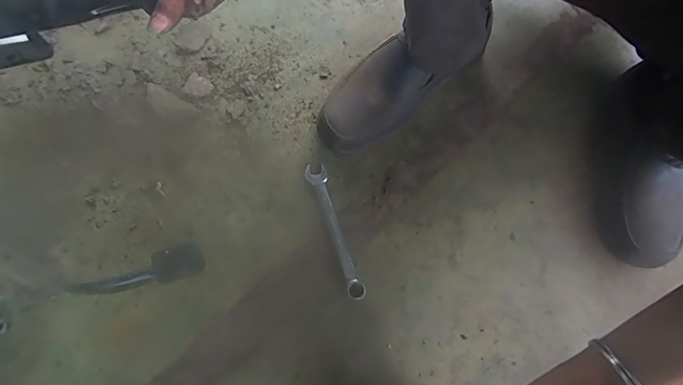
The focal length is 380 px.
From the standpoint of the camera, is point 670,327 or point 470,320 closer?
point 670,327

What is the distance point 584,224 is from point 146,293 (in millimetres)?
519

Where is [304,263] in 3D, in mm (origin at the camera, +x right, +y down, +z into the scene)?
(-43, 82, 438)

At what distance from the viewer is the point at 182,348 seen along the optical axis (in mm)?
415

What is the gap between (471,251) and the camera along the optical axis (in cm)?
44.9

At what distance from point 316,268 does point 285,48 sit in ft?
1.007

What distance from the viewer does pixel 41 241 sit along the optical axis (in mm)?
451

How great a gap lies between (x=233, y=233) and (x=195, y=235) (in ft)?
0.148

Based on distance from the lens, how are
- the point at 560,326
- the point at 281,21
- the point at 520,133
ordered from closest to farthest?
1. the point at 560,326
2. the point at 520,133
3. the point at 281,21

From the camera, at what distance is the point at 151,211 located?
0.462 meters

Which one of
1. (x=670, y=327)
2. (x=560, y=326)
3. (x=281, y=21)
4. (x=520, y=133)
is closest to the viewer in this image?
(x=670, y=327)

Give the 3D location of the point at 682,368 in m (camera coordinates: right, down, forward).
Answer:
(0.201, 0.104, 0.224)

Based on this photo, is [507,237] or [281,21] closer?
[507,237]

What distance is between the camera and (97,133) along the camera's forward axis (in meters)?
0.490

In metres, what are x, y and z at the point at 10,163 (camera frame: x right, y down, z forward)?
(-0.412, -0.036, 0.473)

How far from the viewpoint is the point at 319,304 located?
0.425 meters

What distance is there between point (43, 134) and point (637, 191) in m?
0.725

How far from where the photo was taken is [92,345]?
1.384 ft

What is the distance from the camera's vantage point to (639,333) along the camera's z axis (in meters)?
0.253

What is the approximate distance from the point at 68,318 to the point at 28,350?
49 millimetres

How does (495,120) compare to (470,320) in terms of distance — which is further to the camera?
(495,120)

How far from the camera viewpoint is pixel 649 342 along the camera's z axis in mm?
244

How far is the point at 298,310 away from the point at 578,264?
0.329m
